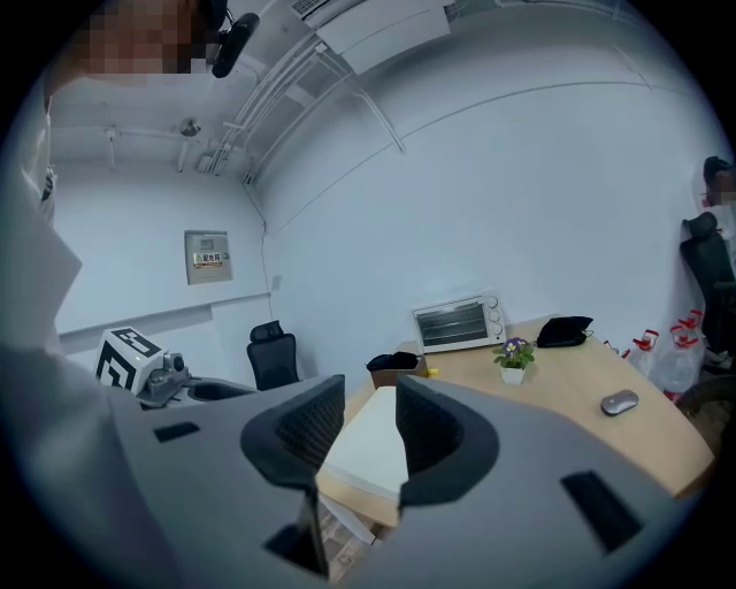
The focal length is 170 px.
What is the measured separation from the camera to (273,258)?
1.849m

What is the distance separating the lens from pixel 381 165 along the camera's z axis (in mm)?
1082

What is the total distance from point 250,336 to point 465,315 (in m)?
1.734

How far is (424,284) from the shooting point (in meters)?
1.063

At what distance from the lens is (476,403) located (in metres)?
0.063

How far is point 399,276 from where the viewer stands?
1.142m

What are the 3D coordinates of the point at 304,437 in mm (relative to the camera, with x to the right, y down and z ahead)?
(-29, 68, 64)

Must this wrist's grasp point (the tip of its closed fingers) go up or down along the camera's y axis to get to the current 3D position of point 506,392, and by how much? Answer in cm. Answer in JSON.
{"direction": "down", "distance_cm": 24.7}

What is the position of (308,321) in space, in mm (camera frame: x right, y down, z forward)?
(-581, 303, 1696)

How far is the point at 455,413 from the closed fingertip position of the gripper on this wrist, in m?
0.065

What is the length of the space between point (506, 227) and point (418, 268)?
1.889 ft

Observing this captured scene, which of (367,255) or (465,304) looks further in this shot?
(367,255)

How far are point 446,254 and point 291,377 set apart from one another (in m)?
1.566

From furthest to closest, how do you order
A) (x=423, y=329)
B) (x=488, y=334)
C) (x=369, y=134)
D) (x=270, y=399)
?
(x=369, y=134), (x=423, y=329), (x=488, y=334), (x=270, y=399)

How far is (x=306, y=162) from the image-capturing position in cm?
144.1

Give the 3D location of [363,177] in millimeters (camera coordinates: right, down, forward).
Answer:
(-16, -856, 1165)

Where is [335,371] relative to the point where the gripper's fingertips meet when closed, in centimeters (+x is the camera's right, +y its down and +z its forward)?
(-29.8, 73.3, 150.8)

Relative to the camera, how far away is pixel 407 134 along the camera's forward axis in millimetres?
942

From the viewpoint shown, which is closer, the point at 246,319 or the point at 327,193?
the point at 327,193

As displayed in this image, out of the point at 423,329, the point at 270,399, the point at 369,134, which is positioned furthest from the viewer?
the point at 369,134

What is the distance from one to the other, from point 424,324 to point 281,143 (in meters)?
2.330

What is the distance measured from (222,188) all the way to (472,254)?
2567mm

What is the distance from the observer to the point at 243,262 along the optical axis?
1638mm

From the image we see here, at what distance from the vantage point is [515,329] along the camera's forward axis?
741mm

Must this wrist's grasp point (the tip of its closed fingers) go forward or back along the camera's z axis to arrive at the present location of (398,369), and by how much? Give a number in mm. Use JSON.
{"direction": "forward", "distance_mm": 497}

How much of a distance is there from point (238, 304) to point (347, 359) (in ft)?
4.044

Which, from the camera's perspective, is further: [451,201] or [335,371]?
[335,371]
